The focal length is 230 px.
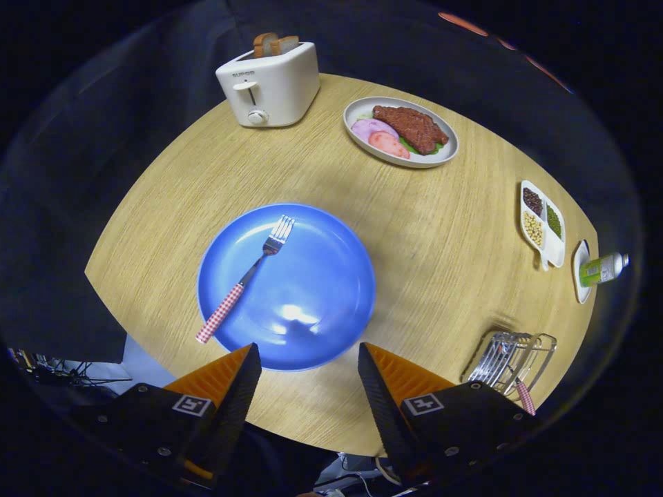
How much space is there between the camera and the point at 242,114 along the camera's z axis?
294mm

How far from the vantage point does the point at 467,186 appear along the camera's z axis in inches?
11.86

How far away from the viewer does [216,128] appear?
34.6 centimetres

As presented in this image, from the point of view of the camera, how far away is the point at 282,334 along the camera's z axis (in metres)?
0.232

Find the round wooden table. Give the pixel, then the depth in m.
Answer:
[416,228], 0.279 m

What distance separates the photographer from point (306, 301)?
0.802 feet

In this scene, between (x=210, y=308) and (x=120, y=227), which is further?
(x=120, y=227)

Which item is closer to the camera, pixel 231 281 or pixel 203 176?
pixel 231 281

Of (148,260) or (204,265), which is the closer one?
(204,265)

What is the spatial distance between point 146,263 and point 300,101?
1.263ft

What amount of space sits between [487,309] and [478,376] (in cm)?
10.4

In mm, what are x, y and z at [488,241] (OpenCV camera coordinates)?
(230, -15, 273)

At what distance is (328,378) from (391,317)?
0.109m

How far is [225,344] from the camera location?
0.209 metres

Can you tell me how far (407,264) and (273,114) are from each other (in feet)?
1.067

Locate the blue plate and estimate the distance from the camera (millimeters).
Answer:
[305, 290], 248 millimeters

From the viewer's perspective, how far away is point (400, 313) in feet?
0.804

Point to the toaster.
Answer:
(269, 84)

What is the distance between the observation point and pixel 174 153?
326 mm

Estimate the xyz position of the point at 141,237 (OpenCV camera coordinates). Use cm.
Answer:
(-30.6, -2.5, 27.2)
